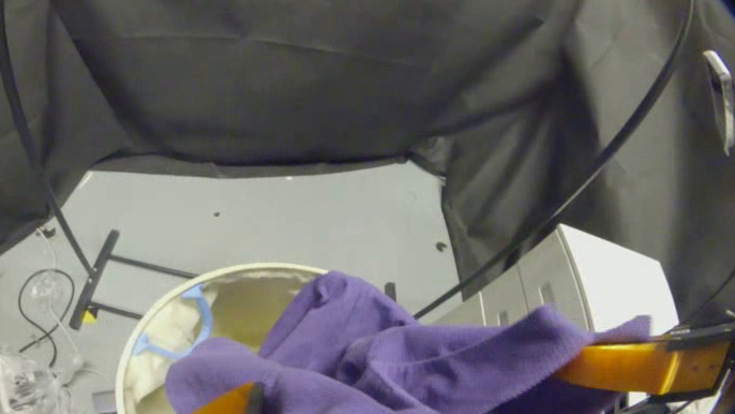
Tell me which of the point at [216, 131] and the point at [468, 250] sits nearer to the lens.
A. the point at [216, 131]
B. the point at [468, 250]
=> A. the point at [216, 131]
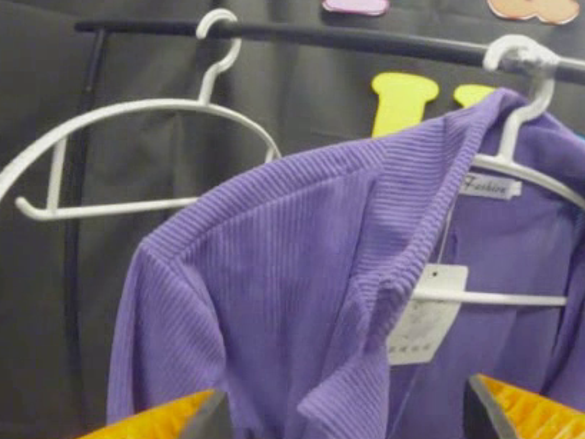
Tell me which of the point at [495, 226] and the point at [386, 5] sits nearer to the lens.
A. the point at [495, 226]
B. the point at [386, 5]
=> A. the point at [495, 226]
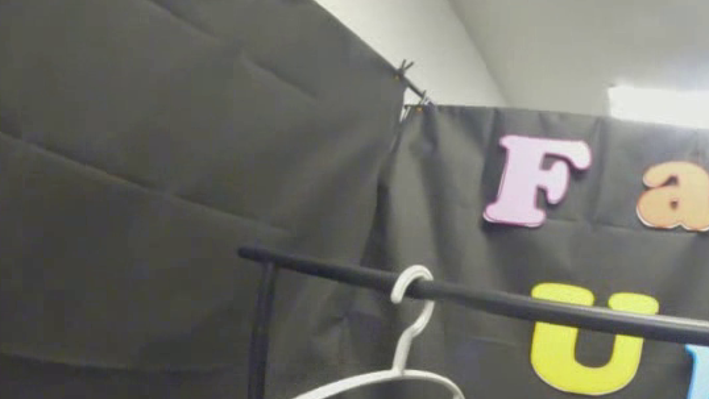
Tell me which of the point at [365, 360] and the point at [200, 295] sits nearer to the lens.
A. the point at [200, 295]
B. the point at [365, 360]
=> A. the point at [200, 295]
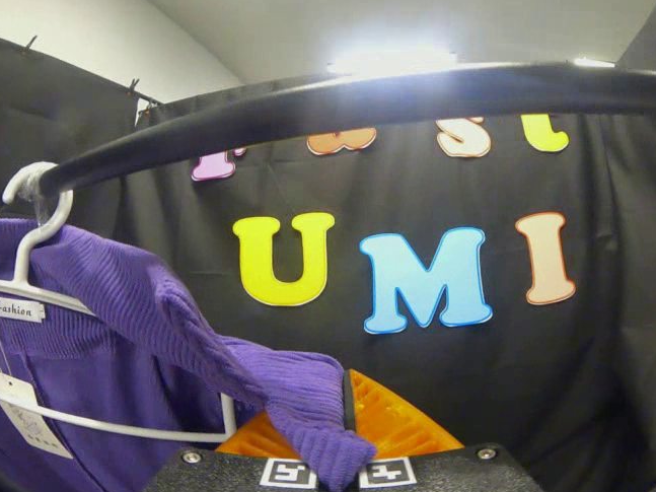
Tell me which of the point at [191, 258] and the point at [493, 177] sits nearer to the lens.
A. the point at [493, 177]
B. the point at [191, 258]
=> A. the point at [493, 177]
